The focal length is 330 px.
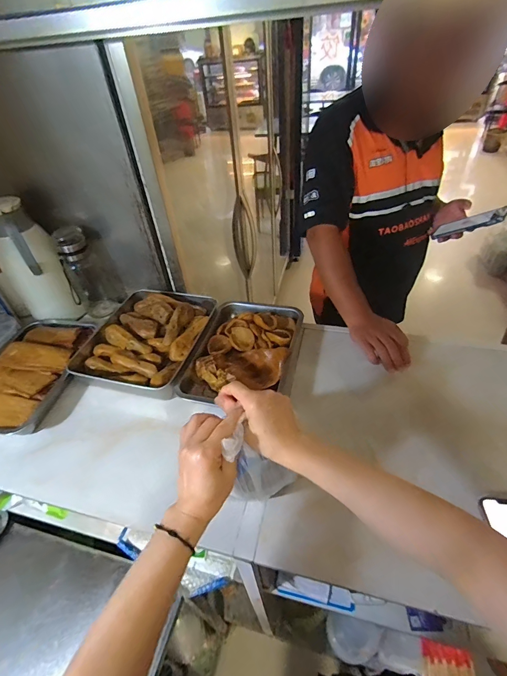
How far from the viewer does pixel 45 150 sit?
715mm

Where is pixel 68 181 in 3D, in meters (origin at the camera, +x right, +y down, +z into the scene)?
(-0.413, -0.350, 0.746)

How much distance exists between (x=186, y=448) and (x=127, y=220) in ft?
1.917

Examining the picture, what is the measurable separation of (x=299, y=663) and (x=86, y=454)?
35.43 inches

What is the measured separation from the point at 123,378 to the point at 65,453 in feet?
0.528

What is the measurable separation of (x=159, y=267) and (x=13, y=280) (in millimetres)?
331

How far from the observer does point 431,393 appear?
641 millimetres

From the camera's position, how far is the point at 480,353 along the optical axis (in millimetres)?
700

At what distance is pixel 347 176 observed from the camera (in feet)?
2.508

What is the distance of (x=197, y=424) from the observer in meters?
0.418

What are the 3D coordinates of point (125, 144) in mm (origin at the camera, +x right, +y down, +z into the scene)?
(-248, -375, 646)

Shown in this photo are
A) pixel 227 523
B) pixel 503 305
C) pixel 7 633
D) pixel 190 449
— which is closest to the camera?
pixel 190 449

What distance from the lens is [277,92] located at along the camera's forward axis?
1.771 meters

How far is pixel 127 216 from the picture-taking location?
751 mm

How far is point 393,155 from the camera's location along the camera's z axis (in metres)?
0.772

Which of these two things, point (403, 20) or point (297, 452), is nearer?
point (297, 452)

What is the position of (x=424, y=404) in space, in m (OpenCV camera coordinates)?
(0.319, 0.125, 0.624)

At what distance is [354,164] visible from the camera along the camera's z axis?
763 mm

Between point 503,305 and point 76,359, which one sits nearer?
point 76,359

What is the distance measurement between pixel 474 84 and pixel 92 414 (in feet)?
3.156

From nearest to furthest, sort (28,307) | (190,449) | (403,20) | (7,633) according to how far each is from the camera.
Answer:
(190,449)
(7,633)
(403,20)
(28,307)

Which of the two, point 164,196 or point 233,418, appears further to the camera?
point 164,196

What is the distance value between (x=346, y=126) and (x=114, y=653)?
36.25 inches
